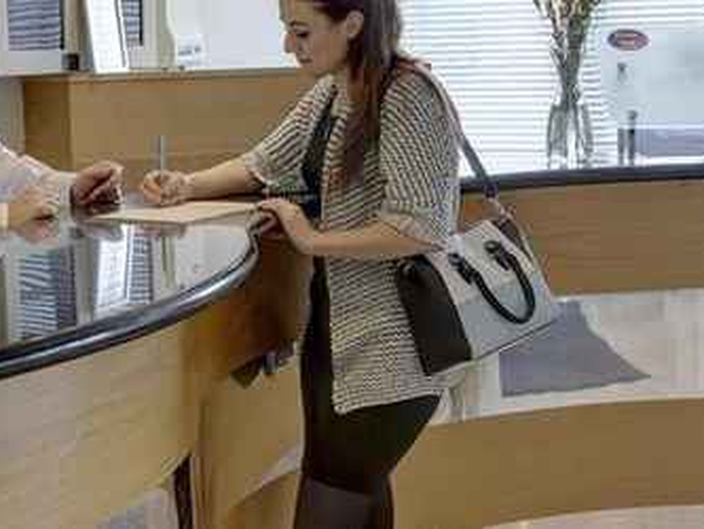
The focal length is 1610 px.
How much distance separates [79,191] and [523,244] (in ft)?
2.53

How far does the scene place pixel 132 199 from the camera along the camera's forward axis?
9.61ft

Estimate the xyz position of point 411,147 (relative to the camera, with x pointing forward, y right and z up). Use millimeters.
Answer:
(2328, 85, 169)

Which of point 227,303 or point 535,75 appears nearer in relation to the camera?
point 227,303

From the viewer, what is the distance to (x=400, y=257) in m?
2.40

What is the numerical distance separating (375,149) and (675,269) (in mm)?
1491

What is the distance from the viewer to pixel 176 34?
646 cm

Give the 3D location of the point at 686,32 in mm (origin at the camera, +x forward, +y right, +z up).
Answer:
(4160, 846, 588)

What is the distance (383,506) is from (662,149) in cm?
172

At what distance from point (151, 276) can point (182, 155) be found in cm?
372

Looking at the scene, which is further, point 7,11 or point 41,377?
point 7,11

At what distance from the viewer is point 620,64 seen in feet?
13.4

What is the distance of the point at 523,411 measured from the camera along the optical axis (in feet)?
12.4

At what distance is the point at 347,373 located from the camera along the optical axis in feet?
8.08

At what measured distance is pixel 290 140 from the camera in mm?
2774

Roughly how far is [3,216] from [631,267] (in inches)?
66.5

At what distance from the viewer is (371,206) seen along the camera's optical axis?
8.00 ft

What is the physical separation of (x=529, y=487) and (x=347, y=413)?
1.44m

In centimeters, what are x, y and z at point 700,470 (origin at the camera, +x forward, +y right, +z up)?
(390, 83, -49)

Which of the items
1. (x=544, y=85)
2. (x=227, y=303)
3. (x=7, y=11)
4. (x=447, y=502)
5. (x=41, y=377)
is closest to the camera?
(x=41, y=377)

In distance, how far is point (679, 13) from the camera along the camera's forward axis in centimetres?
686

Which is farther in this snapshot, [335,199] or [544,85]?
[544,85]

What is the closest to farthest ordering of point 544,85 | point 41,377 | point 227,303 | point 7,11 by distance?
point 41,377 → point 227,303 → point 7,11 → point 544,85
